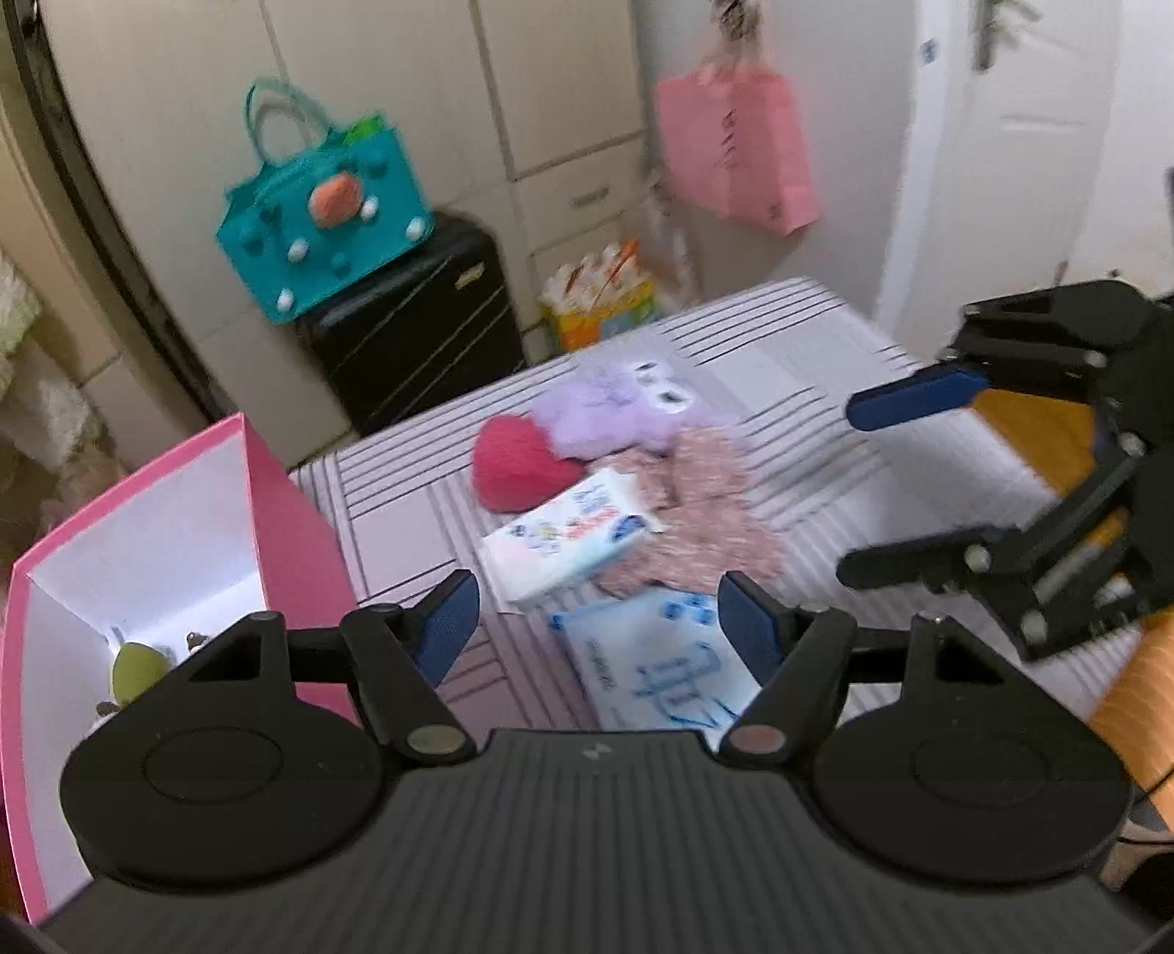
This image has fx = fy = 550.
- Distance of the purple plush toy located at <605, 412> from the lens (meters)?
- 0.29 m
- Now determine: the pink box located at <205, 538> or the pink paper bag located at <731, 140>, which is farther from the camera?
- the pink paper bag
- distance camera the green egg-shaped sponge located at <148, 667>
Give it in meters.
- 0.22 m
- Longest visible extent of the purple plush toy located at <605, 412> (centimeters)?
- 10 cm
